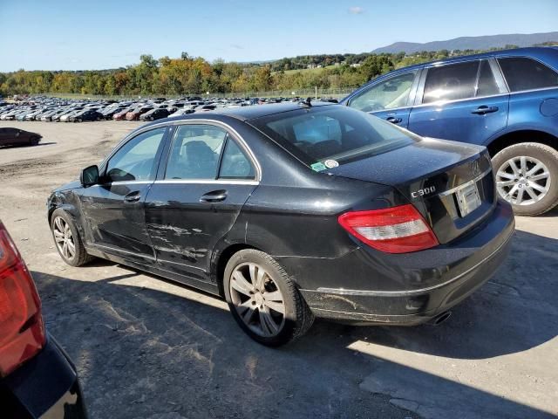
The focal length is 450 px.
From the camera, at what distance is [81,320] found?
386 cm

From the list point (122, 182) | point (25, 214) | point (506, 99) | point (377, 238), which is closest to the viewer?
point (377, 238)

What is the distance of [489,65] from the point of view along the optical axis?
18.7 feet

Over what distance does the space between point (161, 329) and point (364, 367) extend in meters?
1.64

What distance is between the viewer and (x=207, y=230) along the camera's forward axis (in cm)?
336

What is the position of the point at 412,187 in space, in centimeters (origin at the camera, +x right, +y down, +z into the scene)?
(78, -13, 262)

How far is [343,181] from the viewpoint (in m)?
2.73

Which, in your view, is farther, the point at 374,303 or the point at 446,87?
the point at 446,87

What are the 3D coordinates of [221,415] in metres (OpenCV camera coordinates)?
(-0.32, 1.17, 2.55)

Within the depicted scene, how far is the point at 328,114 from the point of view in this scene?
3.75 meters

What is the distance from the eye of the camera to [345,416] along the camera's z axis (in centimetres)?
247

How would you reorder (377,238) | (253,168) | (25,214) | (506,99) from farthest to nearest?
1. (25,214)
2. (506,99)
3. (253,168)
4. (377,238)

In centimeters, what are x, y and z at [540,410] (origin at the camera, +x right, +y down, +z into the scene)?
(139, 107, 239)

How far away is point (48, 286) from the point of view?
4.69 metres

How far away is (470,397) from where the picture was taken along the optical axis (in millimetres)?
2549

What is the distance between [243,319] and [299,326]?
0.55 metres

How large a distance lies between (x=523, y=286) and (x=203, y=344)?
2688 millimetres

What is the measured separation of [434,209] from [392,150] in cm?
76

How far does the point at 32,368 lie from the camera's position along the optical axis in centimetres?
147

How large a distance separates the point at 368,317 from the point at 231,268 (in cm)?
107

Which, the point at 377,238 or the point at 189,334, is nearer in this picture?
the point at 377,238

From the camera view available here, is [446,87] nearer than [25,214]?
Yes

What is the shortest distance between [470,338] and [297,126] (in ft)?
6.42
